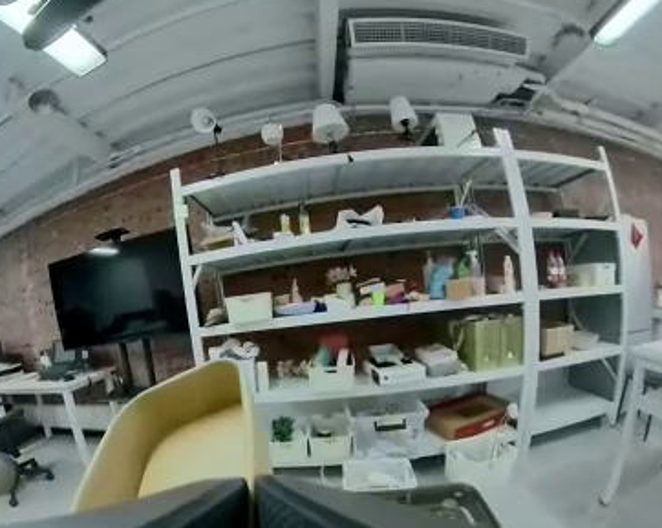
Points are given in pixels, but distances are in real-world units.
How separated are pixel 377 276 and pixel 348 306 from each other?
0.67 meters

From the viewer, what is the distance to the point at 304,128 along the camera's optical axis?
229.6 centimetres

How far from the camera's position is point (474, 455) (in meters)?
1.37

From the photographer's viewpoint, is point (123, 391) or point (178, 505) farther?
point (123, 391)

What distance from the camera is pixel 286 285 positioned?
2056 millimetres

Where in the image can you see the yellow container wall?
[172, 441]

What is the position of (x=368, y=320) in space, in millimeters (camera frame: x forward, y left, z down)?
(2075, -285, 409)

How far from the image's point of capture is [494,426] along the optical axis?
1.52 metres

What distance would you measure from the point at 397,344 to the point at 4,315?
4.27 metres

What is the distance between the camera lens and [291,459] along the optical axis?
1.29 metres

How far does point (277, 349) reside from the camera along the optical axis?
2003 mm

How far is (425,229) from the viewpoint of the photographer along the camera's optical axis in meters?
1.55

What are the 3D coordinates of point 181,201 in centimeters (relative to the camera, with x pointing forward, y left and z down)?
(147.6, 82.9, -40.0)

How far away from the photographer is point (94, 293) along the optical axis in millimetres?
1472

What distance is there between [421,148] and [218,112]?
1.78 meters

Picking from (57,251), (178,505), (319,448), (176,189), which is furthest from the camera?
(57,251)

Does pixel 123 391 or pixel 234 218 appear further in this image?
pixel 234 218

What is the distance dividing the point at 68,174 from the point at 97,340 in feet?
6.86
